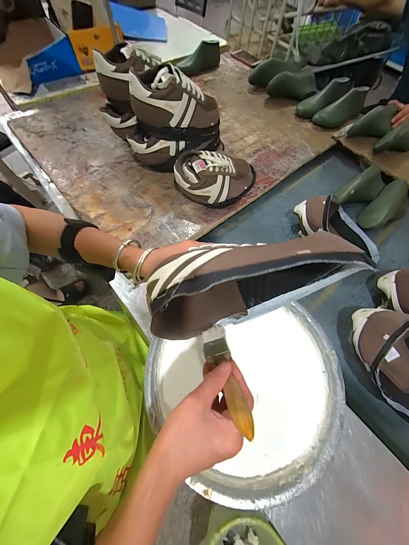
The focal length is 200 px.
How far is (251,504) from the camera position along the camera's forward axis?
0.28m

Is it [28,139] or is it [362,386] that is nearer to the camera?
[362,386]

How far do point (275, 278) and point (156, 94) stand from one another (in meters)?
0.52

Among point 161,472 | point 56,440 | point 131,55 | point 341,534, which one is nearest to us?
point 56,440

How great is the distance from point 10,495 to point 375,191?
38.53 inches

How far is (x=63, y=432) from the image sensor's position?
6.05 inches

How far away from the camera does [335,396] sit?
1.128 ft

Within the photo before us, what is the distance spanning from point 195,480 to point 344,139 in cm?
106.8

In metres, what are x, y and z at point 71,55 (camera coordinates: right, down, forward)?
(-0.575, -0.936, 0.882)

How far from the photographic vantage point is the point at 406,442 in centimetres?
40.6

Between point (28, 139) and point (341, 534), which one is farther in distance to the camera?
point (28, 139)

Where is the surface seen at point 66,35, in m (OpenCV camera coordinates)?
(-0.572, -0.982, 0.849)

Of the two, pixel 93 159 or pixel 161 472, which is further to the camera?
pixel 93 159

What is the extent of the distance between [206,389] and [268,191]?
636 mm

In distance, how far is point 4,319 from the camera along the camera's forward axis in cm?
12.1

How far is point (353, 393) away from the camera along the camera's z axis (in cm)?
44.7

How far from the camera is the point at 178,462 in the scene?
7.12 inches

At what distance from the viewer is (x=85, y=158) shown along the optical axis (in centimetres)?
67.4

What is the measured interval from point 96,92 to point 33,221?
0.89m

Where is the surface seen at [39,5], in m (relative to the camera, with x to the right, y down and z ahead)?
(-0.748, -1.214, 0.929)

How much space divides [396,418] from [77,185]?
98.5 centimetres

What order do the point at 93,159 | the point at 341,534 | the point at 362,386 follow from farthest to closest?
1. the point at 93,159
2. the point at 362,386
3. the point at 341,534

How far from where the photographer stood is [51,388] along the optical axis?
15.3 cm
